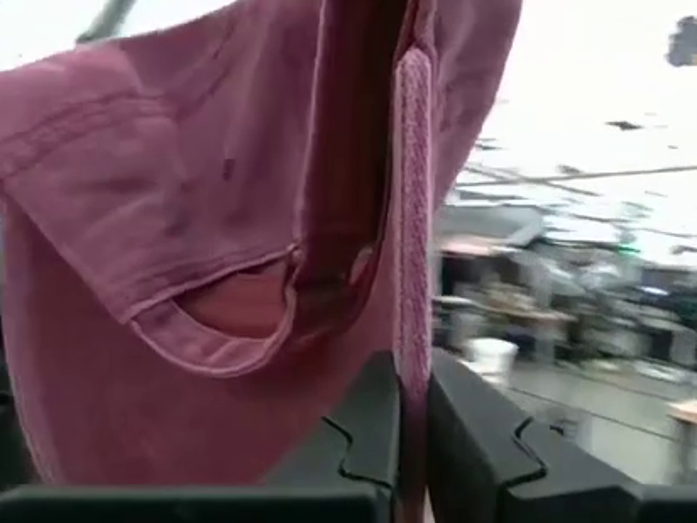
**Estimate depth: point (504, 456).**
Maybe 0.062 meters.

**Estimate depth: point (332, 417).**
Maybe 0.073 meters.

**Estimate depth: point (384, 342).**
Maybe 0.126 meters.

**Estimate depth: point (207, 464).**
Maybe 0.147 meters.

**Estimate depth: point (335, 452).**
Maybe 0.063 meters.

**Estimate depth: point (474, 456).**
Maybe 0.066 meters.

